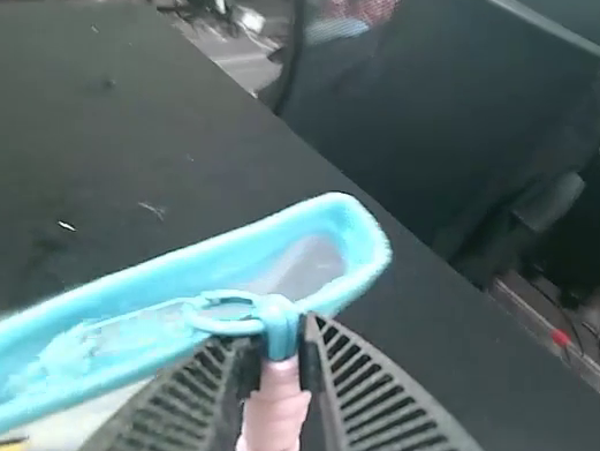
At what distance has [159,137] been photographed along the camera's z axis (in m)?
0.47

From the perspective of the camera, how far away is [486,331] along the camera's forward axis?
0.41 metres

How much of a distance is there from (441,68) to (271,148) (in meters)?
0.25

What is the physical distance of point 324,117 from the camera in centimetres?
72.4

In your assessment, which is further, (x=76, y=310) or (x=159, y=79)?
(x=159, y=79)

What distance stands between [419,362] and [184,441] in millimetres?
314

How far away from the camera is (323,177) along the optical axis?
493mm

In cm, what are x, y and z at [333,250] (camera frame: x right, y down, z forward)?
(1.1, 0.8, 17.0)

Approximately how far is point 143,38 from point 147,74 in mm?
68

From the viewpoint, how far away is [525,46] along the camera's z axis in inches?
21.97

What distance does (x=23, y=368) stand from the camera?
138mm

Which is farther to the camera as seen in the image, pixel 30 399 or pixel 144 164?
pixel 144 164

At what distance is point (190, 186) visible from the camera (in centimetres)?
44.0

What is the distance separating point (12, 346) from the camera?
13.7 cm

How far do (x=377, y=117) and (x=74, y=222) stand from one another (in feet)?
1.37

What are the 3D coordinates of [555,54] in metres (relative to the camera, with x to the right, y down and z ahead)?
(0.268, -0.178, 0.547)

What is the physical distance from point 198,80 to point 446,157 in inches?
12.02

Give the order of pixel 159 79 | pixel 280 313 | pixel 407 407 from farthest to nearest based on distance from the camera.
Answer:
pixel 159 79 → pixel 280 313 → pixel 407 407

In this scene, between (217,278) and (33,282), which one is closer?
(217,278)

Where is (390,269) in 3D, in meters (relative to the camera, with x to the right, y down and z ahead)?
(0.076, 0.037, 0.434)

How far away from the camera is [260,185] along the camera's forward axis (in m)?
0.46

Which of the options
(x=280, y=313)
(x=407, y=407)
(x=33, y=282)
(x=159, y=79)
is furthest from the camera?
(x=159, y=79)

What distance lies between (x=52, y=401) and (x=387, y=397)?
0.296 feet
